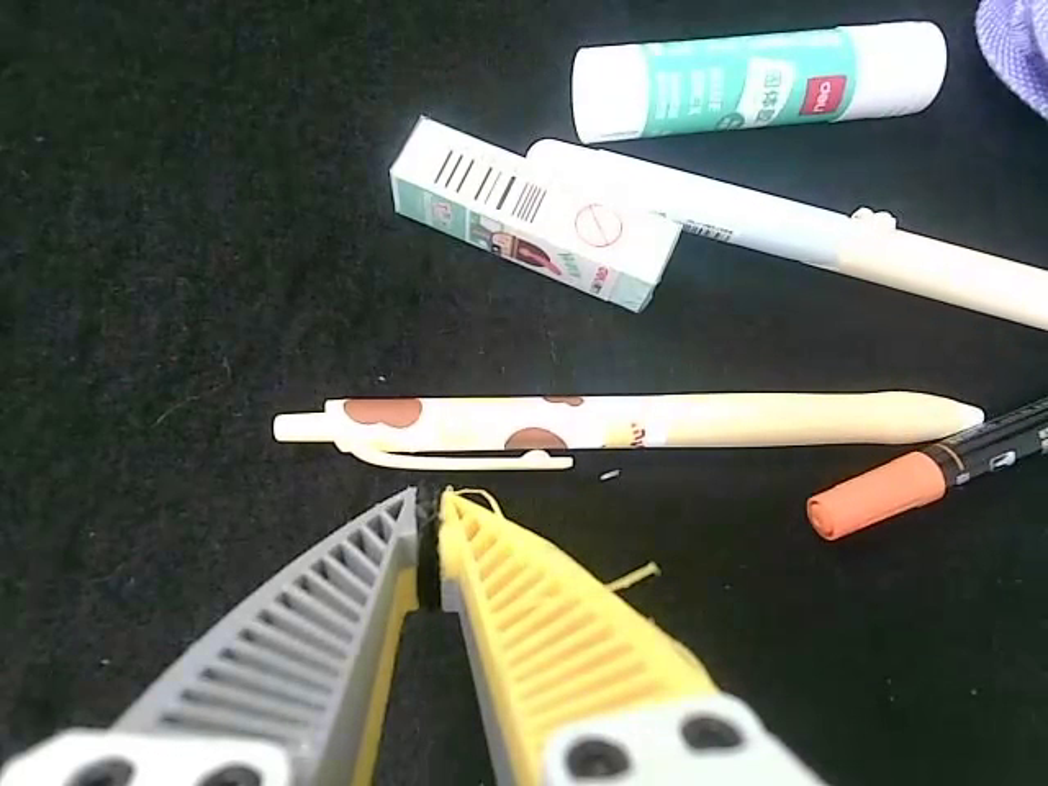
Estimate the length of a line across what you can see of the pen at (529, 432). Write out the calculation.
Real size ≈ 15.1 cm
Edge pixels: (274, 436), (980, 426)
Size in pixels = √((980 − 274)² + (436 − 426)²) = 706 px
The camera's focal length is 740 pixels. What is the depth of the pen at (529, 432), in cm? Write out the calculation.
Distance = focal length × real size ÷ size in pixels = 740 × 15.1 ÷ 706 = 15.8 cm
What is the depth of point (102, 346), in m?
0.16
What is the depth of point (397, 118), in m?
0.18
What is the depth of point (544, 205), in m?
0.16
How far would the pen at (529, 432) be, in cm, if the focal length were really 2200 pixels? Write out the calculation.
Distance = focal length × real size ÷ size in pixels = 2200 × 15.1 ÷ 706 = 47.1 cm
